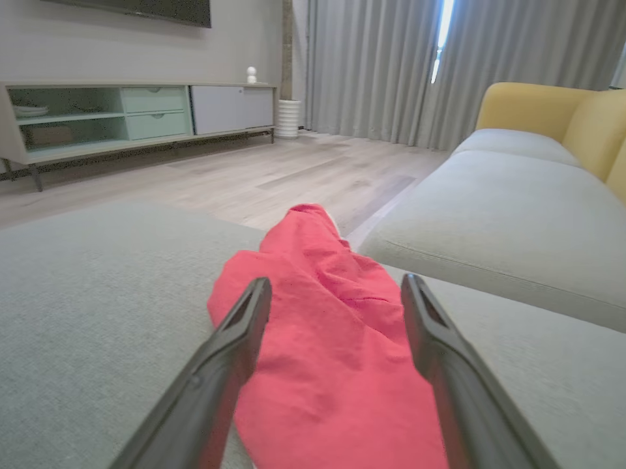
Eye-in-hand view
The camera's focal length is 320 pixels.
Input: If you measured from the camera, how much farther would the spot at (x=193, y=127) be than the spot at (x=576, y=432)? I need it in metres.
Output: Approx. 2.146 m
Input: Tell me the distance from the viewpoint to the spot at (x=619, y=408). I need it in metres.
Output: Approx. 0.199 m
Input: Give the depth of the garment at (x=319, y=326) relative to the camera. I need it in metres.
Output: Approx. 0.228 m
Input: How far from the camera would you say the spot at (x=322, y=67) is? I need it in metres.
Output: Approx. 3.755 m
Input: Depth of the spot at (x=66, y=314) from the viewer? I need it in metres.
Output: Approx. 0.278 m
